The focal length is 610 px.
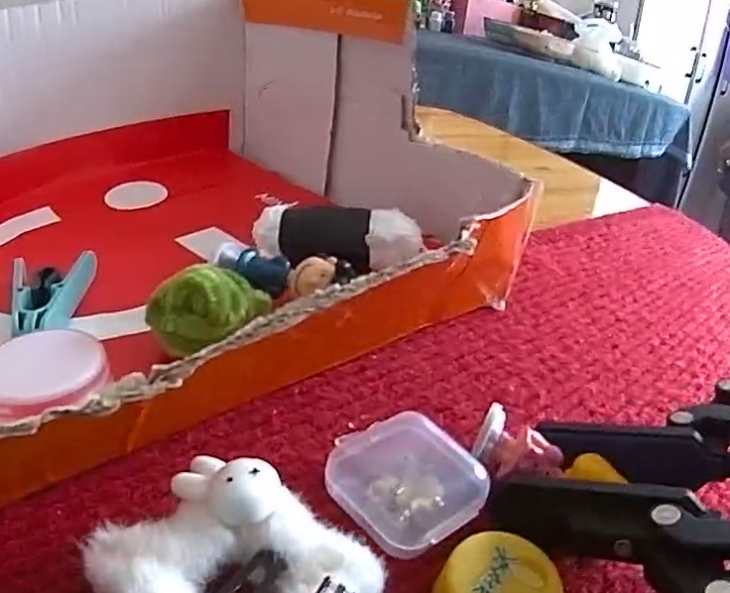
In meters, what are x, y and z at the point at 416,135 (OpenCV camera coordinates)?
(0.025, -0.075, 0.274)

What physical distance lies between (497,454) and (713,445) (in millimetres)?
63

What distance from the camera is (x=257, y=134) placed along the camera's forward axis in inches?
13.96

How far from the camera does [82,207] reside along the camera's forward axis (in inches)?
11.14

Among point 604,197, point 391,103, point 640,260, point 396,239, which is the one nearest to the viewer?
point 396,239

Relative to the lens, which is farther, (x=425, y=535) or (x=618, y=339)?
(x=618, y=339)

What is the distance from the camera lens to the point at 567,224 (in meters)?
0.37

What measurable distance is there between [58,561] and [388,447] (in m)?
0.09

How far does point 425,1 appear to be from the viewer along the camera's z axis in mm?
1372

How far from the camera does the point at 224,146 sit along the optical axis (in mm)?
360

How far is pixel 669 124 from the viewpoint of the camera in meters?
1.51

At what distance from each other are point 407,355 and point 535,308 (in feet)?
0.26

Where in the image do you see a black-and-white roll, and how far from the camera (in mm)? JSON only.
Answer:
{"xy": [335, 233], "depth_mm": 229}

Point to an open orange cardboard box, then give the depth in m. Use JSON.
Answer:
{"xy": [62, 469], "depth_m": 0.129}

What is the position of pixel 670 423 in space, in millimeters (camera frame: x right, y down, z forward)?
(88, 29, 156)

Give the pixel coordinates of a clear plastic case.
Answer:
[407,486]

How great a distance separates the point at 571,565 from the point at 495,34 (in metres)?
1.37

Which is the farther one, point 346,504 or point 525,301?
point 525,301

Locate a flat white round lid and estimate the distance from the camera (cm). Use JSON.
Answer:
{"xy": [40, 380], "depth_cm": 14.0}

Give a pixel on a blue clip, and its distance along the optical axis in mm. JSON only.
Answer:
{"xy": [48, 293], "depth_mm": 188}

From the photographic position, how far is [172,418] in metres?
0.15

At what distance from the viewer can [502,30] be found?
1.28m
